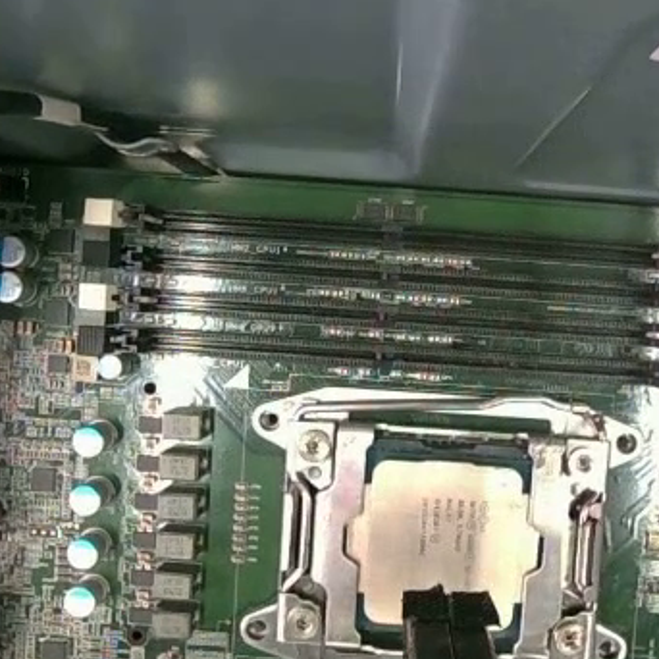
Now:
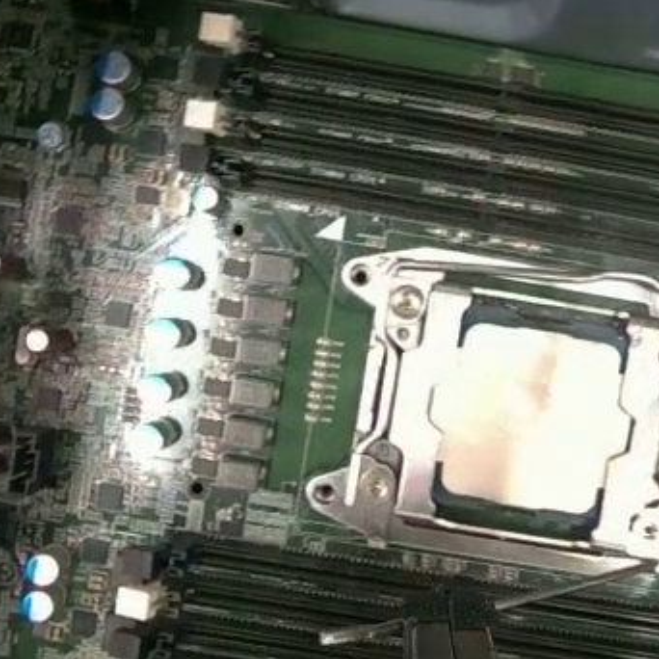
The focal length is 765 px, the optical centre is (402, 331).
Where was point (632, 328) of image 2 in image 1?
[534, 448]
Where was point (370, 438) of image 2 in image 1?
[294, 576]
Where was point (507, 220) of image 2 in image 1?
[405, 353]
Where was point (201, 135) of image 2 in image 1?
[97, 314]
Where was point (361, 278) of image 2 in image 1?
[271, 422]
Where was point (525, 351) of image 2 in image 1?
[432, 480]
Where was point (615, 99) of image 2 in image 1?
[497, 226]
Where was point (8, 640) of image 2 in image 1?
out of view
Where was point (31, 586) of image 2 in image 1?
out of view
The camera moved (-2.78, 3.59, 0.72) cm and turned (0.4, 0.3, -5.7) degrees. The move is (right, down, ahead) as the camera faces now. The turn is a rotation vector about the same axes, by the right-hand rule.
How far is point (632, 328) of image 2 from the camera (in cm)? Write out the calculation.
In image 1: (534, 448)
Lens distortion: small
Without the rotation = (534, 448) rotated by (-0.4, -0.3, 5.7) degrees = (517, 466)
Parallax in y = 466 − 328 = 138 px
Pixels from centre = 466 − 331 = 135 px
Depth = (focal length × move down − pixels from centre × move ahead) ÷ parallax = (765 × 3.59 − 135 × 0.72) ÷ 138 = (2746.35 − 97.2) ÷ 138 = 2649.15 ÷ 138 = 19.2 cm
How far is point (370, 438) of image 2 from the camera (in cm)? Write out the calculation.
In image 1: (294, 576)
Lens distortion: small
Without the rotation = (294, 576) rotated by (-0.4, -0.3, 5.7) degrees = (266, 570)
Parallax in y = 570 − 438 = 132 px
Pixels from centre = 570 − 331 = 239 px
Depth = (focal length × move down − pixels from centre × move ahead) ÷ parallax = (765 × 3.59 − 239 × 0.72) ÷ 132 = (2746.35 − 172.08) ÷ 132 = 2574.27 ÷ 132 = 19.5 cm
